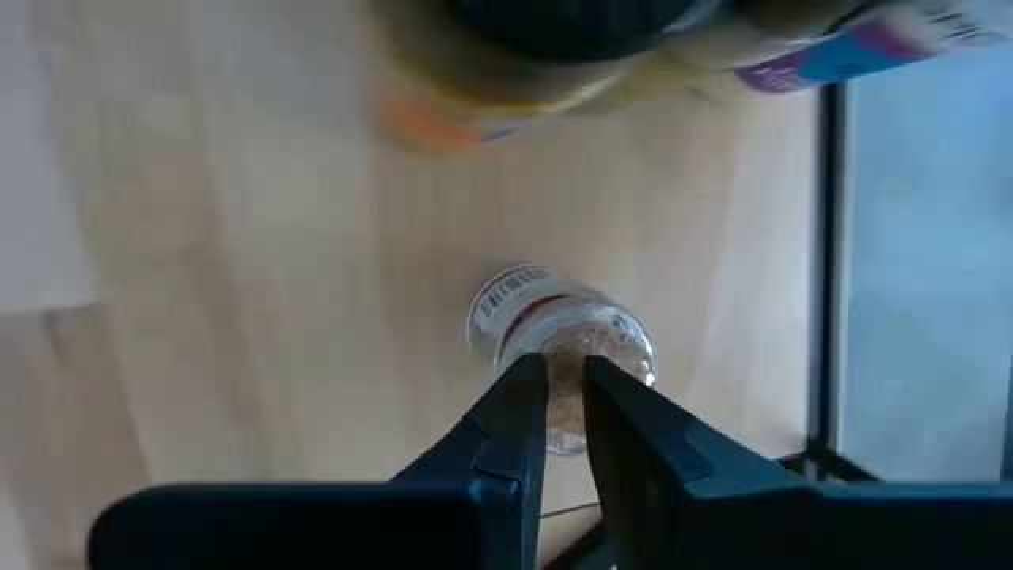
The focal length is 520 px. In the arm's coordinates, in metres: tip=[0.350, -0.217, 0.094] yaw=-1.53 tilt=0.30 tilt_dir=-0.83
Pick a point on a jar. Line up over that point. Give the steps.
Jar: pixel (540, 314)
Spot straight below the gripper: (553, 364)
Offset right in the image ≈ 0.000 m
Offset up in the image ≈ 0.009 m
Image right, in the arm's axes = (cos(yaw), sin(yaw)) = (cos(-1.53), sin(-1.53)) = (0.041, -0.999)
Image up, in the arm's axes = (-sin(yaw), cos(yaw)) = (0.999, 0.041)
Move = offset right * image right + offset up * image up = 0.000 * (0.041, -0.999) + 0.009 * (0.999, 0.041) = (0.009, 0.000) m
New position = tip + move = (0.350, -0.217) + (0.009, 0.000) = (0.359, -0.217) m
Length of the move = sqrt(0.009^2 + 0.000^2) = 0.009 m
Lined up already (within 0.02 m)? 0.009 < 0.02, so yes
